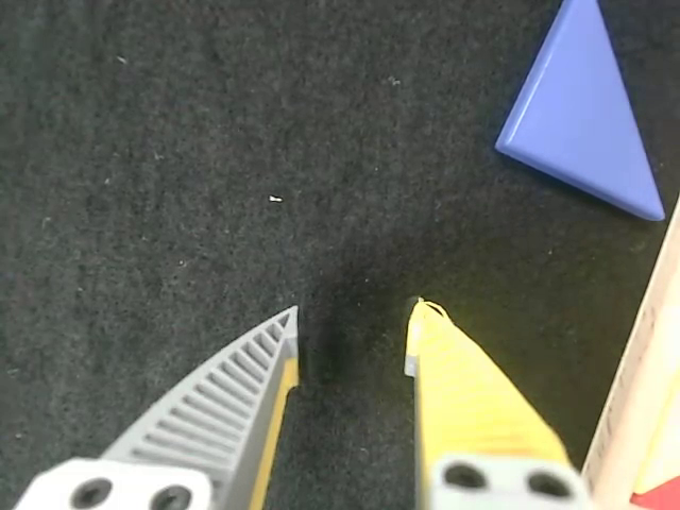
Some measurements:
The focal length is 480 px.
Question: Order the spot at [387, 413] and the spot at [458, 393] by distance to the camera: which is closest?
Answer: The spot at [458, 393].

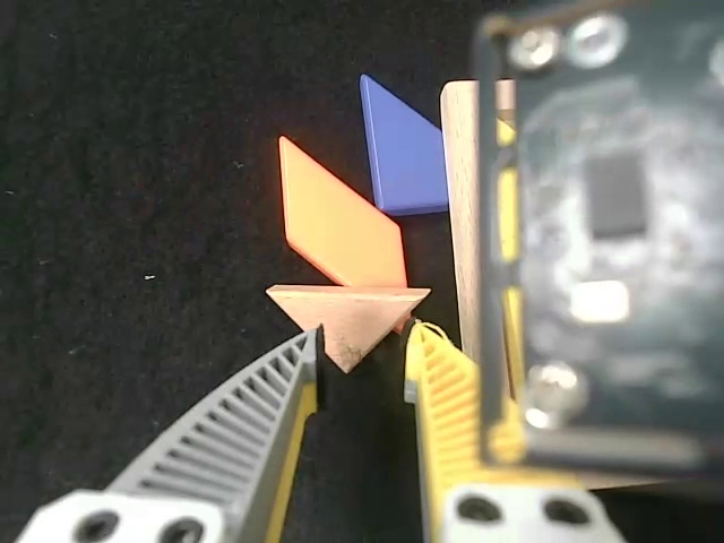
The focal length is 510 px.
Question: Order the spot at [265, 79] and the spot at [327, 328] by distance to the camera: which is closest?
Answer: The spot at [327, 328].

